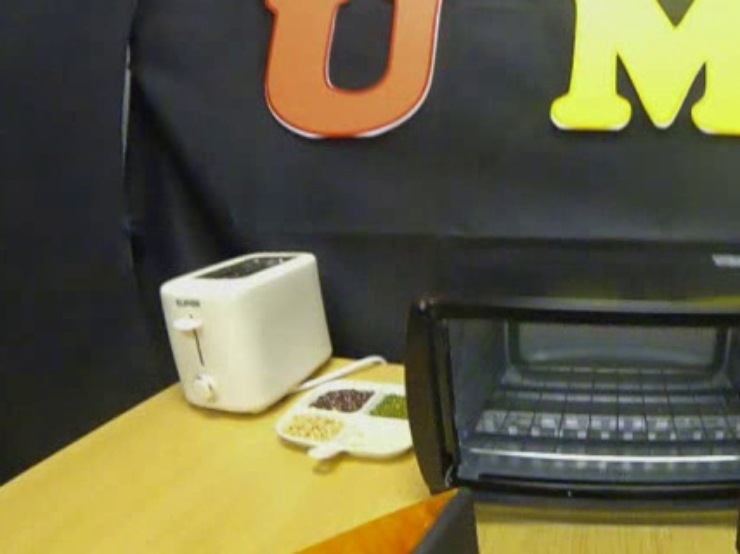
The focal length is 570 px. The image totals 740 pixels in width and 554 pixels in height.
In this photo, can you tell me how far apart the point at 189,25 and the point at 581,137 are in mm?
711

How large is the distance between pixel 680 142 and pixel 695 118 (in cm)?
5.0

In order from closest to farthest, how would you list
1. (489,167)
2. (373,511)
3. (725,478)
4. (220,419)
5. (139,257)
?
1. (725,478)
2. (373,511)
3. (220,419)
4. (489,167)
5. (139,257)

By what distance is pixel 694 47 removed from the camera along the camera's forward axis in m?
0.616

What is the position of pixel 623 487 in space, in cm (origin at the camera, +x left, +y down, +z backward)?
(-17.6, 18.6, -36.0)

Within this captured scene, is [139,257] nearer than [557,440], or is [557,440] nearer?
[557,440]

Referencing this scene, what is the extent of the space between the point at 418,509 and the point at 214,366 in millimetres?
486

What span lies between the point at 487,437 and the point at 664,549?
183 millimetres

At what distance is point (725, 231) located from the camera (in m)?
0.647

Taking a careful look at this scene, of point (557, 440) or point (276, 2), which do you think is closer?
point (557, 440)

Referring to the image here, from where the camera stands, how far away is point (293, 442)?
0.558 m

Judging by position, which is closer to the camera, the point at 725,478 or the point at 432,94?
the point at 725,478

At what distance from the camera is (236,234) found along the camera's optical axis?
2.955 feet

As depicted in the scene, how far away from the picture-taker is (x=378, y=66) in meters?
0.774

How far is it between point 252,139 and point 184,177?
155 millimetres

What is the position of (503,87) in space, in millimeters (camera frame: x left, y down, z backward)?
(-170, -301, -719)

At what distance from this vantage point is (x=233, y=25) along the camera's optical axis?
2.724ft

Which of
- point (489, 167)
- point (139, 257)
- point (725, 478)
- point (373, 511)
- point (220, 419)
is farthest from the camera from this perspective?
point (139, 257)

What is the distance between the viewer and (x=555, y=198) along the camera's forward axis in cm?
72.6

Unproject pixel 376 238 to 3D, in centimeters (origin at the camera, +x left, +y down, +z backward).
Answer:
(-0.9, -6.4, -82.1)

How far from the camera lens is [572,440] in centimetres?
43.1

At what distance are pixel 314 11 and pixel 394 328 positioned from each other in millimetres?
567

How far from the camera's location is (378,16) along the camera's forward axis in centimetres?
75.8
